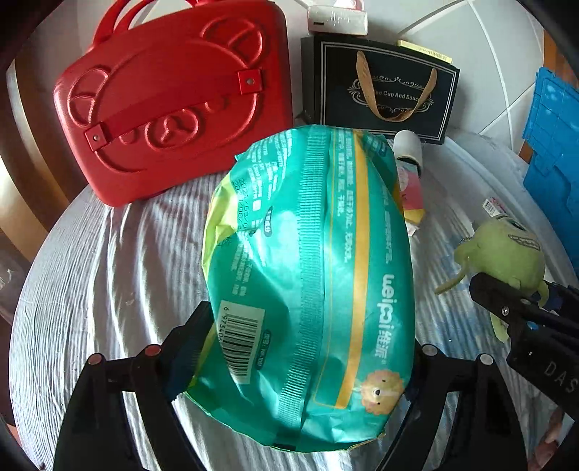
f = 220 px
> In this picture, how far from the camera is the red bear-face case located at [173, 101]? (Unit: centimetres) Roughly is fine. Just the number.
17
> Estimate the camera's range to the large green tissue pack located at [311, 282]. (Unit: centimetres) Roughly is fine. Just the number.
8
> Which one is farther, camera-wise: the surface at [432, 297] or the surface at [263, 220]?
surface at [432, 297]
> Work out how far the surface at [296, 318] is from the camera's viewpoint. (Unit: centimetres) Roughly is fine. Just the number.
8
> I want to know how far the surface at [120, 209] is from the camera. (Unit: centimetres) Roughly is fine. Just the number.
26
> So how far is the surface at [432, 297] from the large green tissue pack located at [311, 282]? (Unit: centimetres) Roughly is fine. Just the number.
15
